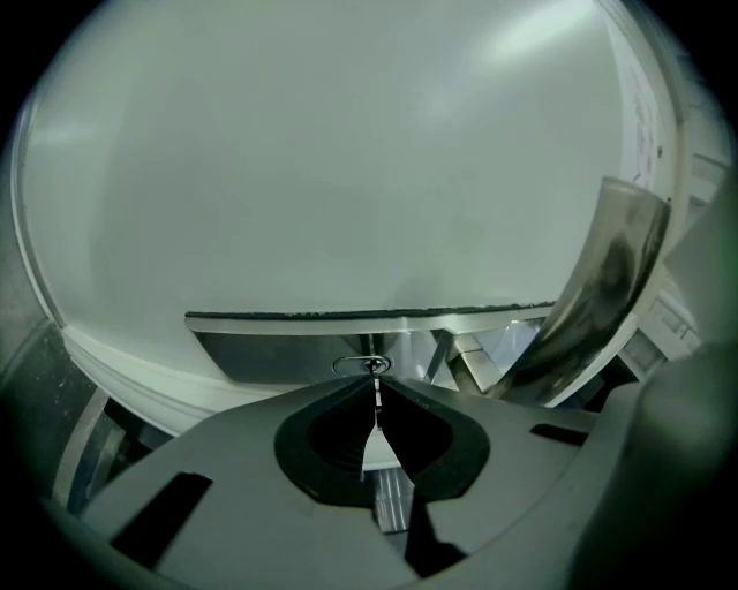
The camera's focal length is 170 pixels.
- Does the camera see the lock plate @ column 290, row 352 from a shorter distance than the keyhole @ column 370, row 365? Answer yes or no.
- Yes
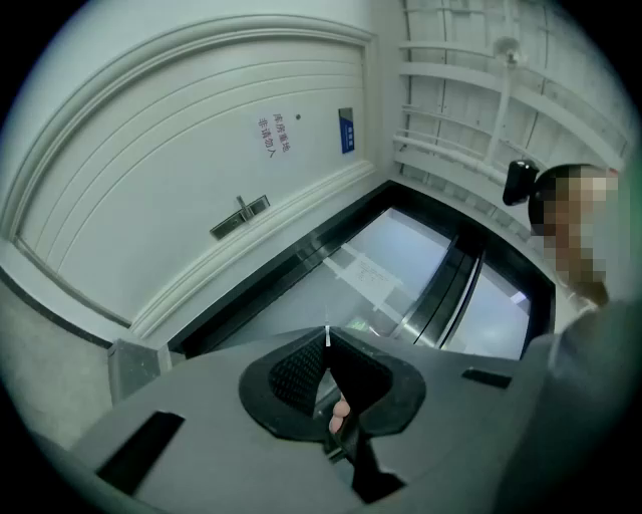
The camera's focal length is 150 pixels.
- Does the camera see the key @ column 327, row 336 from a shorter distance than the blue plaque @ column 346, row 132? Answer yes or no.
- Yes
